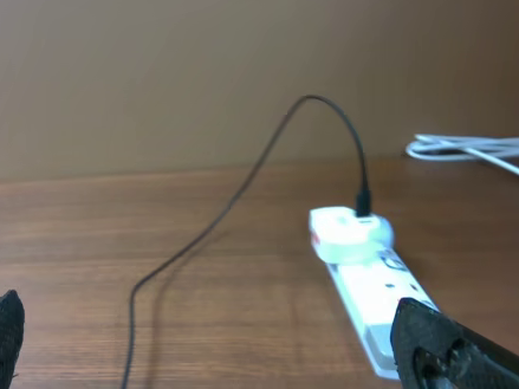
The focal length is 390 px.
> If I wanted my jaws lined up with the white adapter at x=351, y=240, how far would I slide sideways?
12.8 cm to the right.
